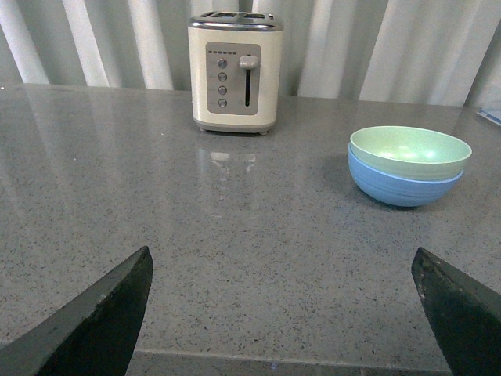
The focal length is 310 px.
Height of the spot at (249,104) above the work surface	2.6 in.
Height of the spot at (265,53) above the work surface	5.7 in.
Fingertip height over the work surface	5.5 in.
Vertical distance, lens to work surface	8.3 in.
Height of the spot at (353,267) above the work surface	0.0 in.
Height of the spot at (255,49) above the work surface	5.9 in.
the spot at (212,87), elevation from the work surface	3.6 in.
